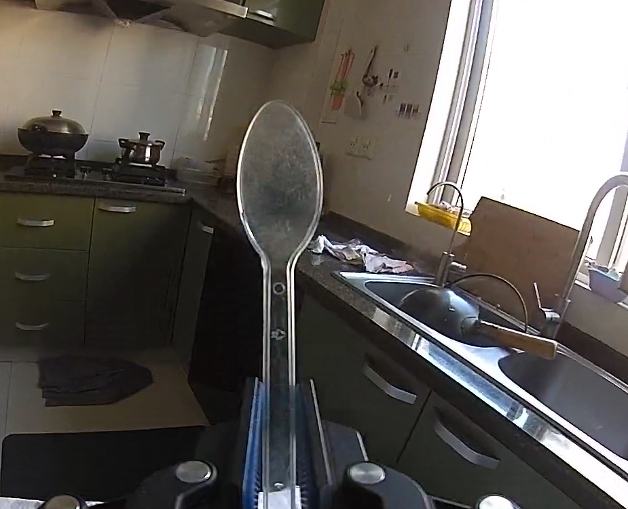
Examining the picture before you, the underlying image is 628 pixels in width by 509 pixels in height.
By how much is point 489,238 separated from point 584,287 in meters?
0.329

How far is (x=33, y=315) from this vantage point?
4.695 feet

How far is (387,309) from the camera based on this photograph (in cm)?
81.8

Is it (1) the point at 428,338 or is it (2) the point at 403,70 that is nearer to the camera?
(1) the point at 428,338

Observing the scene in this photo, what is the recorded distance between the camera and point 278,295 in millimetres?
113

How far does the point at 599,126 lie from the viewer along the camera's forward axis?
1.001 metres

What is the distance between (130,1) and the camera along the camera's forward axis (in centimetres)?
144.9

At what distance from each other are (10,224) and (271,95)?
1.510 m

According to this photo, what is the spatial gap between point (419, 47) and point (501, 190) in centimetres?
63.4

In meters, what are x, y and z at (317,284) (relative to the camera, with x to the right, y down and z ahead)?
(0.007, 0.064, 0.895)

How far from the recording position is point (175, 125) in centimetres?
204.5

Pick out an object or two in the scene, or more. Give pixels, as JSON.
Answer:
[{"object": "clear plastic spoon", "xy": [278, 197]}]

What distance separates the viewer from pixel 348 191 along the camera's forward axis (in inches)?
68.93

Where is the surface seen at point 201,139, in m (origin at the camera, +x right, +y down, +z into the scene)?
(-0.597, -0.629, 2.147)

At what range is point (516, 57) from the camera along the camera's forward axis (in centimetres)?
124.9

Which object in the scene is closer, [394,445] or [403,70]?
[394,445]

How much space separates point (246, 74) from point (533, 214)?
1.718 metres

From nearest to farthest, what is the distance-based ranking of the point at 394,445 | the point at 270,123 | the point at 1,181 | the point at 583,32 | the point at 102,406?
1. the point at 270,123
2. the point at 394,445
3. the point at 583,32
4. the point at 1,181
5. the point at 102,406
